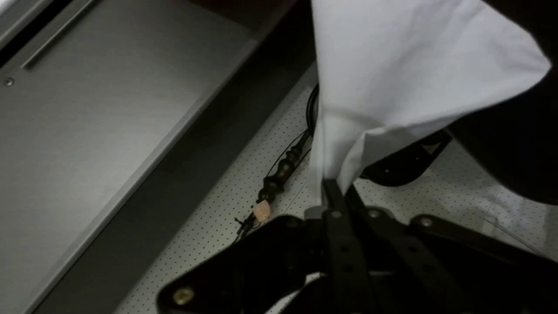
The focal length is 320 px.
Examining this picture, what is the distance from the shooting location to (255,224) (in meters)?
1.188

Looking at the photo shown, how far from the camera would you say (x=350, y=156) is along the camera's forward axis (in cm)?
15.5

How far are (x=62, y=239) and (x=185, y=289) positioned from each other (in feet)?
2.388

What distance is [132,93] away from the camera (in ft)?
2.425

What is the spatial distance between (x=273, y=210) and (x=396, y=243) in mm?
1155

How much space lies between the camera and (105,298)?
982 millimetres

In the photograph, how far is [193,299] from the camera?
8.4cm

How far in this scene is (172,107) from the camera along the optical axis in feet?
2.391

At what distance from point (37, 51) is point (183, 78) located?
356mm

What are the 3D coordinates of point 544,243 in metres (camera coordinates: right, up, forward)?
(0.891, -0.286, 1.082)

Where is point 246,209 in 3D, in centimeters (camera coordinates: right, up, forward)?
(-13.1, -19.6, 123.6)

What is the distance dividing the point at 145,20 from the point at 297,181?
756mm

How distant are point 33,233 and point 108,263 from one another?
23.1 cm

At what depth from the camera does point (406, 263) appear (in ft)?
0.299

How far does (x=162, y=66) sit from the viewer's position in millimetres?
755

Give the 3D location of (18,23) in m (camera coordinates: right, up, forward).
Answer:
(-0.597, 0.309, 0.730)

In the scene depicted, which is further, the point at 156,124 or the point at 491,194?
the point at 491,194

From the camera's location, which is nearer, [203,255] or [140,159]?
[140,159]

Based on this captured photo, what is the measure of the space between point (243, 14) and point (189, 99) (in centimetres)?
25.5

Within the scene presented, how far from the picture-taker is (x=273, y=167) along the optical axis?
126.6 cm

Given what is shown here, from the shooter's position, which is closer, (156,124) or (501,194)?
(156,124)
